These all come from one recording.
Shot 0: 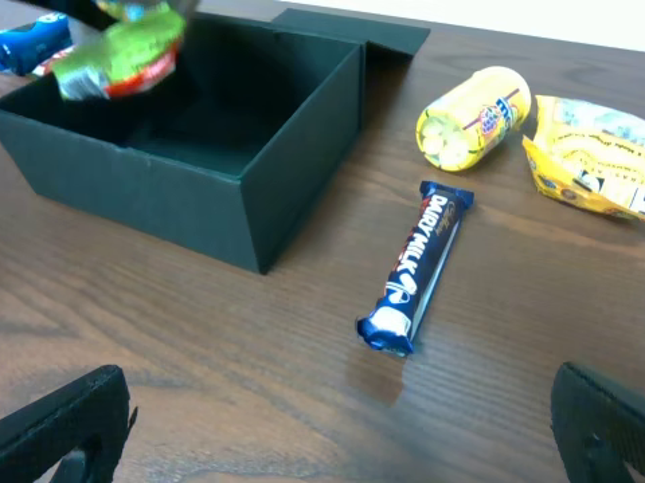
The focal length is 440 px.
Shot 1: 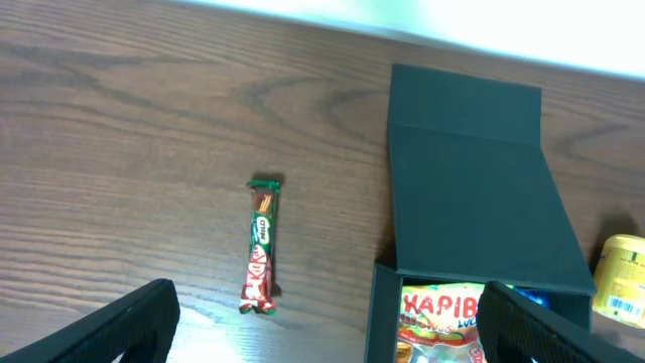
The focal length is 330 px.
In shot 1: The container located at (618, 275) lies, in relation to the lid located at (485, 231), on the right side of it in the image.
